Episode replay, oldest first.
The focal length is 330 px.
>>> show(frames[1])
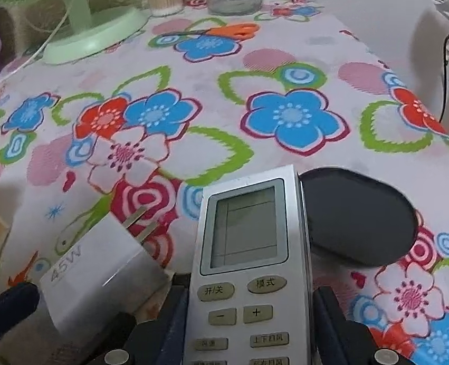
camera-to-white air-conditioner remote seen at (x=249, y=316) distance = 10 centimetres
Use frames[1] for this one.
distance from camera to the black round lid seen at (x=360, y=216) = 16 centimetres
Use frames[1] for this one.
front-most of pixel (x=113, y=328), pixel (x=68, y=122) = pixel (x=113, y=328)
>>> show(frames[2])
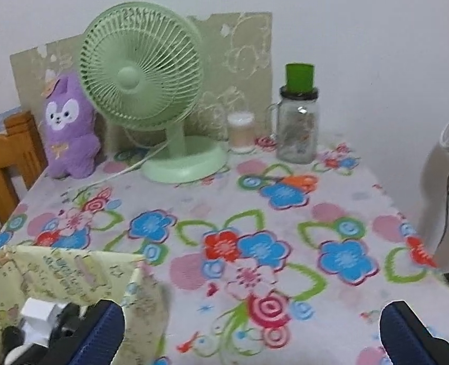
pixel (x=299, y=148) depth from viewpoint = 60 centimetres
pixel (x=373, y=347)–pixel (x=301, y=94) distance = 43 centimetres
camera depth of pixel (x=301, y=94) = 55 centimetres
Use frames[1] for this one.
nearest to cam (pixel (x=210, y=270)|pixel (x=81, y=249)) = pixel (x=210, y=270)
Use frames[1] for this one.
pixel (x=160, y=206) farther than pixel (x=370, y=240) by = 5 centimetres
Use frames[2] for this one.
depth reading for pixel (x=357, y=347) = 28 centimetres
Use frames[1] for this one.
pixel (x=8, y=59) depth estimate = 51 centimetres
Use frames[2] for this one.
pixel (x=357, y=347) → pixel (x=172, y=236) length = 29 centimetres
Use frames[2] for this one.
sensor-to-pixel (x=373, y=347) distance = 28 centimetres
